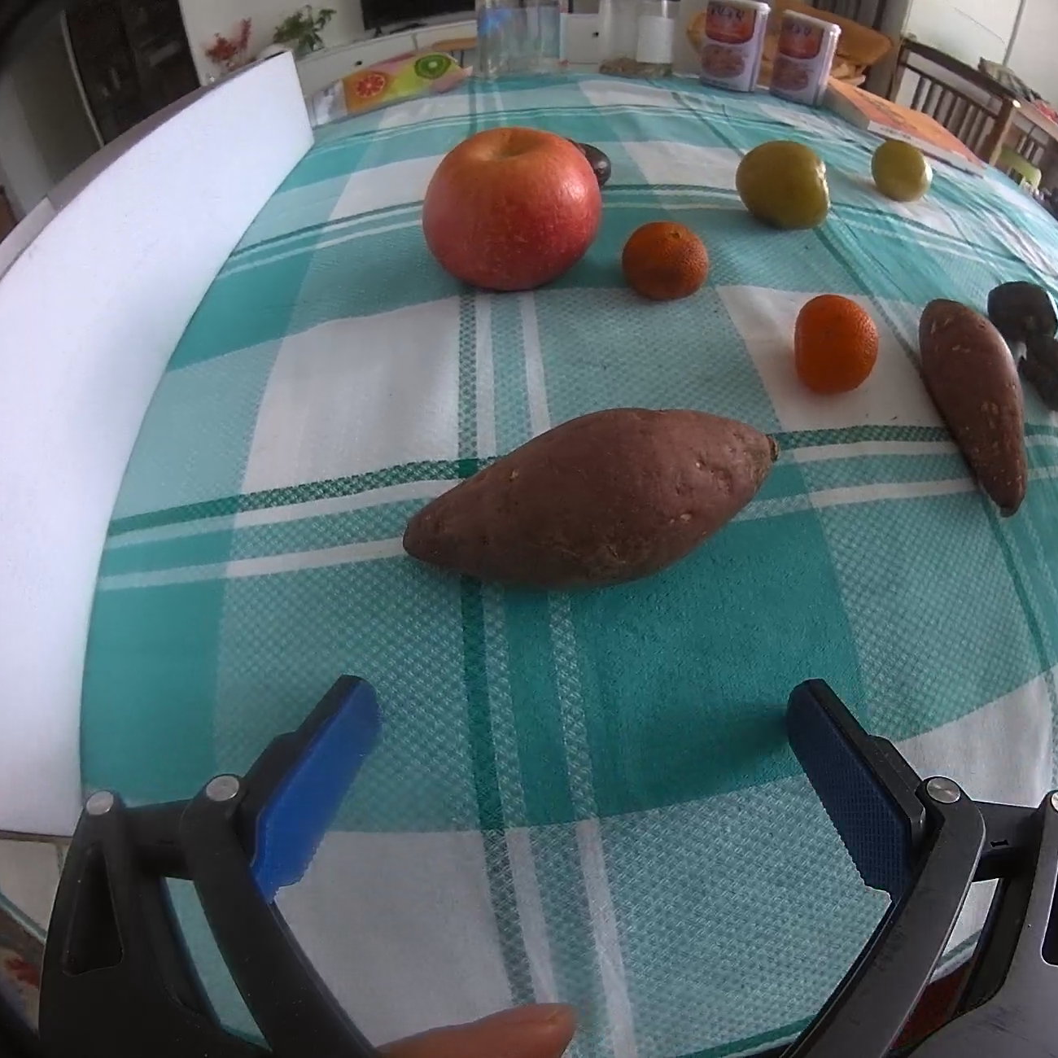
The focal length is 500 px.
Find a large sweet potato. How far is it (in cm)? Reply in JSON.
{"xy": [593, 496], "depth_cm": 9.9}
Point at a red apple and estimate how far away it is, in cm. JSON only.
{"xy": [509, 207], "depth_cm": 13.3}
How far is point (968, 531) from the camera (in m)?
0.131
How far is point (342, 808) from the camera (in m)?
0.098
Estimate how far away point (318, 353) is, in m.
0.158
